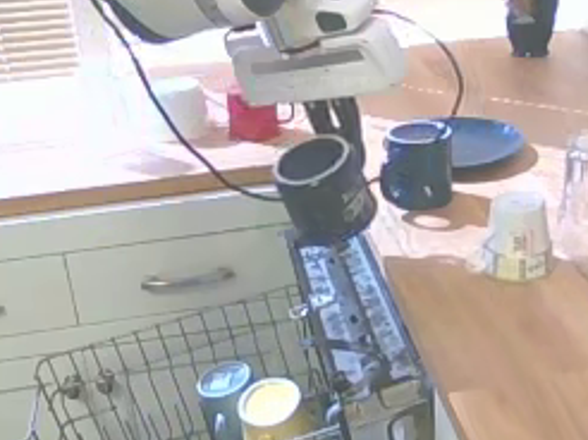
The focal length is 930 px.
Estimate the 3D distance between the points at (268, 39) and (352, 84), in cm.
10.0
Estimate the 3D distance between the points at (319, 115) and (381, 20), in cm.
14.1
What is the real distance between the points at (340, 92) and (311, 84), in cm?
3.4
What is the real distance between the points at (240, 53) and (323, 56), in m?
0.104
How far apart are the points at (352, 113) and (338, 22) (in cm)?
13.3
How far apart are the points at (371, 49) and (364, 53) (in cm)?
1.6
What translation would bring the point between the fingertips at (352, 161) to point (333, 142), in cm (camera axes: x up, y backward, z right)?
2.1, 1.9, -2.1
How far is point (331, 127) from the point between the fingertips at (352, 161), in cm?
5.3
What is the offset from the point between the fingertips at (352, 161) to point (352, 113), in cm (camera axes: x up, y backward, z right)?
5.2, 3.9, 0.1
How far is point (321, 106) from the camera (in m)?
1.045
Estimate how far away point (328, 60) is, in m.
0.999
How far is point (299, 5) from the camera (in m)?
0.952
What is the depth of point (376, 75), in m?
0.981
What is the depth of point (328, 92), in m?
1.020
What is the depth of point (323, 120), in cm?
105.5
